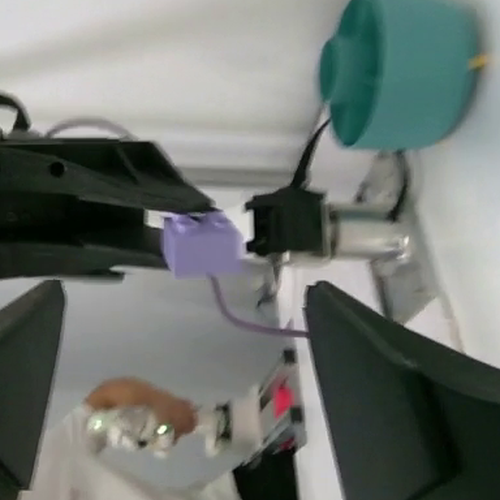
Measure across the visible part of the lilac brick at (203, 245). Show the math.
Actual size ≈ 2.8 cm
Opposite edges: (201, 216), (205, 275)
Apparent size = √((205 − 201)² + (275 − 216)²) = 59 px
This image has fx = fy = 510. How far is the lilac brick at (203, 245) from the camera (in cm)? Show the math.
Depth = focal length × actual size ÷ apparent size = 510 × 2.8 ÷ 59 = 24.2 cm
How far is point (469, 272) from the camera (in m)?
0.450
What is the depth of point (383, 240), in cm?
55.5
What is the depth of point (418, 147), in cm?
49.3
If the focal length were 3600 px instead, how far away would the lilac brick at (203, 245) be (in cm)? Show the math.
Depth = focal length × actual size ÷ apparent size = 3600 × 2.8 ÷ 59 = 170.8 cm
